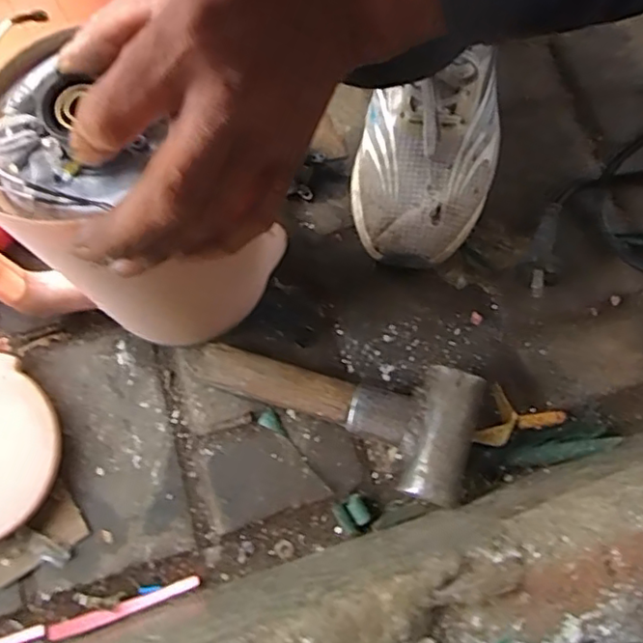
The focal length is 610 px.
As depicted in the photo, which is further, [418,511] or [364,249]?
[364,249]

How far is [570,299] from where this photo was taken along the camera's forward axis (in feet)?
1.503

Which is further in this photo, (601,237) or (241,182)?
(601,237)

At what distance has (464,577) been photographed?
0.863 ft

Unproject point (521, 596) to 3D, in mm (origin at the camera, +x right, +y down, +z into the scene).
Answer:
(87, 120, 263)

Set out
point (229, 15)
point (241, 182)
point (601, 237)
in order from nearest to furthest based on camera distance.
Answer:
point (229, 15) < point (241, 182) < point (601, 237)

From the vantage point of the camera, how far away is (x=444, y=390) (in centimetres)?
41.0

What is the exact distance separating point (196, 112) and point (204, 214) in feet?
0.128

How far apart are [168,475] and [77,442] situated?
0.072 m

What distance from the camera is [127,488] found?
1.419 feet

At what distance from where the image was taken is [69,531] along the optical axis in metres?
0.422

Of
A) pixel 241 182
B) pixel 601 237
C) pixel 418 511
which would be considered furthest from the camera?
pixel 601 237

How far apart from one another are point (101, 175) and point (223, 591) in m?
0.283

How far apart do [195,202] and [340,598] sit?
174 millimetres

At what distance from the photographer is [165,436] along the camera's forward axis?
443 mm

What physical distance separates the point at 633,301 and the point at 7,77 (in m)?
0.445

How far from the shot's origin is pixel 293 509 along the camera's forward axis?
42.6cm

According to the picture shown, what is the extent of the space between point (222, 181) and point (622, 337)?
350 mm

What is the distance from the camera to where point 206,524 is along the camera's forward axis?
426 mm

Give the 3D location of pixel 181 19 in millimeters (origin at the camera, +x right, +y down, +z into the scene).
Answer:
(-50, -108, 217)

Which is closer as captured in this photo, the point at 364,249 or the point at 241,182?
the point at 241,182

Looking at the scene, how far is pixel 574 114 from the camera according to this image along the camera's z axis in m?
0.498

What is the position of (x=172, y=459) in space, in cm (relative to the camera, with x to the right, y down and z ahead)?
(-10.8, 10.0, 43.9)
